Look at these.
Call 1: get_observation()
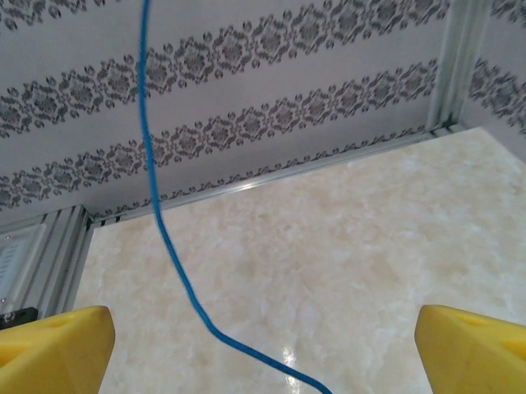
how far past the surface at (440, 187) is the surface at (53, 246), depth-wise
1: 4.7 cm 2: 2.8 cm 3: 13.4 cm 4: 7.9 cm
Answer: 4: 7.9 cm
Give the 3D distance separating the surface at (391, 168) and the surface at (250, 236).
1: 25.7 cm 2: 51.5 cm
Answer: 1: 25.7 cm
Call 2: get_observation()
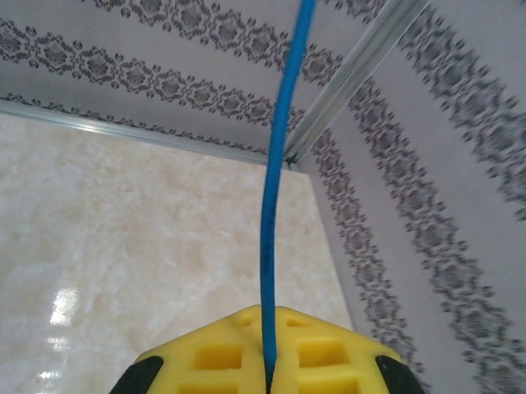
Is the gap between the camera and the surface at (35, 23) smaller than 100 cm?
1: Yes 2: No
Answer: 1: Yes
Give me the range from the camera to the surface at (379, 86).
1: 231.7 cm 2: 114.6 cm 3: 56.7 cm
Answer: 3: 56.7 cm
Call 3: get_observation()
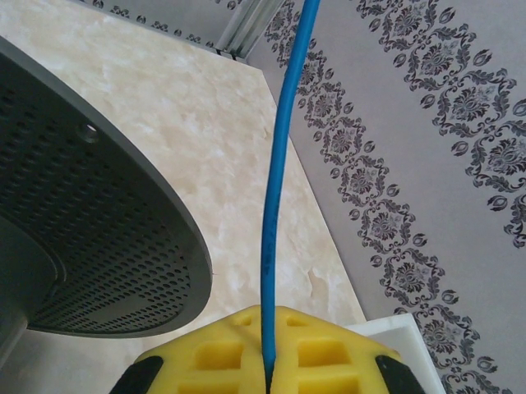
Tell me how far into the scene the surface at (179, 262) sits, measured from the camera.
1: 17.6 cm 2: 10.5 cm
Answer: 2: 10.5 cm
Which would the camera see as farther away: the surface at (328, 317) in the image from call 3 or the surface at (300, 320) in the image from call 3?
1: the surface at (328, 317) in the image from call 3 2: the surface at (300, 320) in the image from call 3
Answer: 1: the surface at (328, 317) in the image from call 3
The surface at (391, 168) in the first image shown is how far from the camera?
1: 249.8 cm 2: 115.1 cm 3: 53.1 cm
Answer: 3: 53.1 cm
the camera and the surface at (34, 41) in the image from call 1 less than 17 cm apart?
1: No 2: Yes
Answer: 1: No
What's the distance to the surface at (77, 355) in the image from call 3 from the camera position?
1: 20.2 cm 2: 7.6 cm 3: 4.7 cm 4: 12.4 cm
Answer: 1: 20.2 cm
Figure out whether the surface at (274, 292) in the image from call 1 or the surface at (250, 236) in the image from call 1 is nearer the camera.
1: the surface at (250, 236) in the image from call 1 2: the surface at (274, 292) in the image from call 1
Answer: 2: the surface at (274, 292) in the image from call 1
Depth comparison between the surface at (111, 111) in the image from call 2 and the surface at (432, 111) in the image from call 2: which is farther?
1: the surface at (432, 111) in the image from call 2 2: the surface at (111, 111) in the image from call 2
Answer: 2: the surface at (111, 111) in the image from call 2
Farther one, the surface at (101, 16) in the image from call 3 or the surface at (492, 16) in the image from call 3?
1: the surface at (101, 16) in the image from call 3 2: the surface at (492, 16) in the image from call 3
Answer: 1: the surface at (101, 16) in the image from call 3
